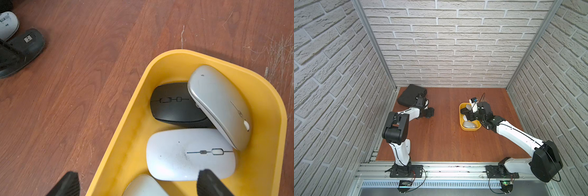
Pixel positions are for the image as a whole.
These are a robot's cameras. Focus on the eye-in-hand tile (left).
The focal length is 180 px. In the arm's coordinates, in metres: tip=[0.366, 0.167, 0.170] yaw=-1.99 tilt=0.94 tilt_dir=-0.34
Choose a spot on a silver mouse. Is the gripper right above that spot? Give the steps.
Silver mouse: pixel (218, 105)
Spot straight below the gripper: (151, 179)
Gap right in the image ≈ 0.083 m
Gap up in the image ≈ 0.073 m
Image right, in the arm's axes = (cos(yaw), sin(yaw)) = (cos(-1.99), sin(-1.99)) = (-0.407, -0.913)
Image up, in the arm's axes = (-sin(yaw), cos(yaw)) = (0.913, -0.407)
Move = gap right * image right + gap up * image up = 0.083 * (-0.407, -0.913) + 0.073 * (0.913, -0.407) = (0.033, -0.105) m
Target = tip + move = (0.366, 0.167) + (0.033, -0.105) = (0.399, 0.062) m
Distance to move = sqrt(0.033^2 + (-0.105)^2) = 0.110 m
Lined up (within 0.02 m)? 0.110 >= 0.02, so no
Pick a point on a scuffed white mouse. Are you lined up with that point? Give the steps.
Scuffed white mouse: pixel (188, 154)
Spot straight below the gripper: (151, 179)
Gap right in the image ≈ 0.047 m
Gap up in the image ≈ 0.025 m
Image right, in the arm's axes = (cos(yaw), sin(yaw)) = (cos(-1.99), sin(-1.99)) = (-0.407, -0.913)
Image up, in the arm's axes = (-sin(yaw), cos(yaw)) = (0.913, -0.407)
Move = gap right * image right + gap up * image up = 0.047 * (-0.407, -0.913) + 0.025 * (0.913, -0.407) = (0.004, -0.053) m
Target = tip + move = (0.366, 0.167) + (0.004, -0.053) = (0.370, 0.114) m
Distance to move = sqrt(0.004^2 + (-0.053)^2) = 0.053 m
Lined up (within 0.02 m)? 0.053 >= 0.02, so no
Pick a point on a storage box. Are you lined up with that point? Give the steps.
Storage box: pixel (279, 116)
Spot straight below the gripper: (151, 179)
Gap right in the image ≈ 0.142 m
Gap up in the image ≈ 0.058 m
Image right, in the arm's axes = (cos(yaw), sin(yaw)) = (cos(-1.99), sin(-1.99)) = (-0.407, -0.913)
Image up, in the arm's axes = (-sin(yaw), cos(yaw)) = (0.913, -0.407)
Move = gap right * image right + gap up * image up = 0.142 * (-0.407, -0.913) + 0.058 * (0.913, -0.407) = (-0.005, -0.153) m
Target = tip + move = (0.366, 0.167) + (-0.005, -0.153) = (0.361, 0.014) m
Distance to move = sqrt((-0.005)^2 + (-0.153)^2) = 0.153 m
Lined up (within 0.02 m)? 0.153 >= 0.02, so no
